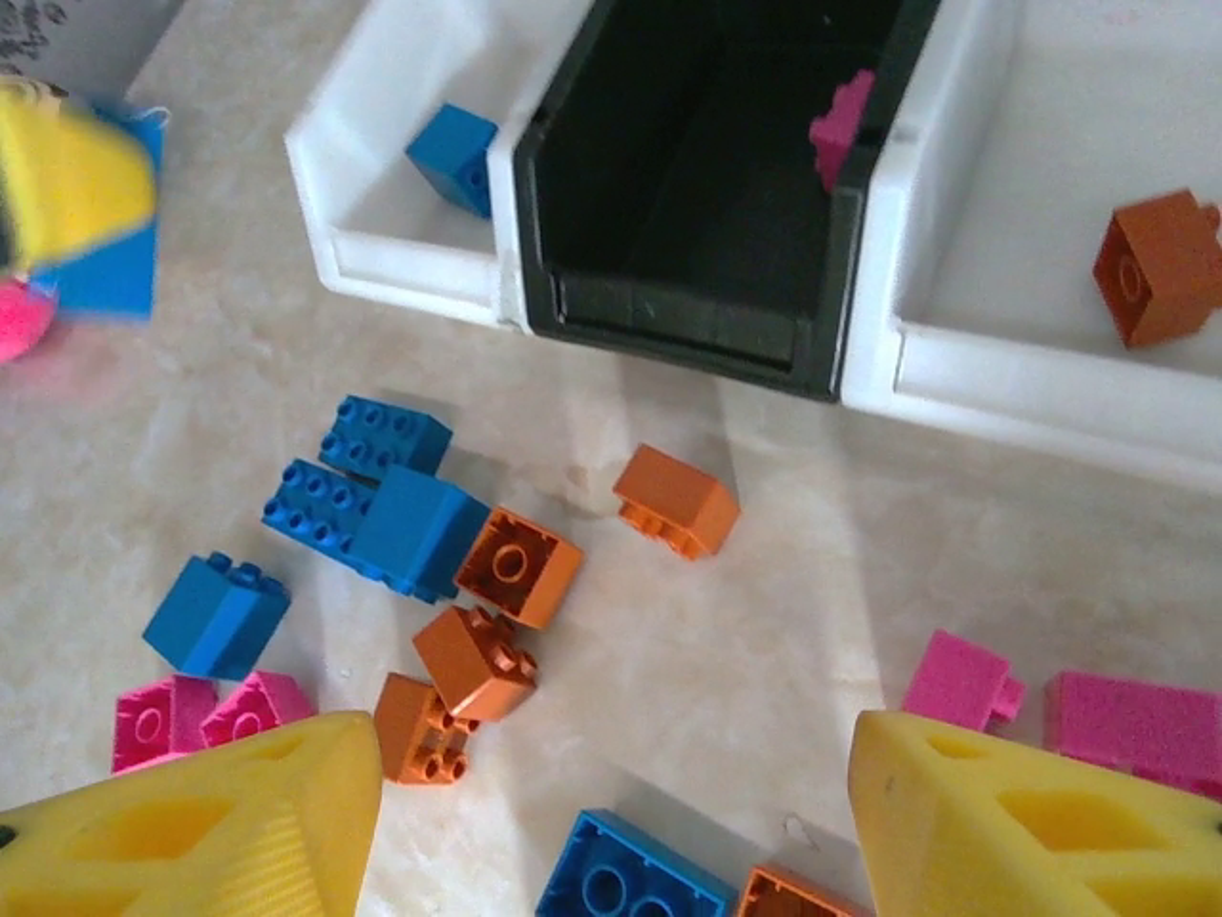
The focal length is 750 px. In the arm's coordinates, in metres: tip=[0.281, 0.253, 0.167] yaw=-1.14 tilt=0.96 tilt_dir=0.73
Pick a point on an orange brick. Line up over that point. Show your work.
Orange brick: at (1159, 268)
Going straight down, the gripper lands at: (811, 791)
Error right in the image ~ 0.117 m
Error up in the image ~ 0.129 m
Image right, in the arm's axes = (cos(yaw), sin(yaw)) = (cos(-1.14), sin(-1.14)) = (0.418, -0.909)
Image up, in the arm's axes = (-sin(yaw), cos(yaw)) = (0.909, 0.418)
Move = error right * image right + error up * image up = 0.117 * (0.418, -0.909) + 0.129 * (0.909, 0.418) = (0.166, -0.052) m
Target = tip + move = (0.281, 0.253) + (0.166, -0.052) = (0.447, 0.201) m
Distance to move = sqrt(0.166**2 + (-0.052)**2) = 0.174 m
Lined up to begin with (within 0.02 m)? 0.174 >= 0.02, so no
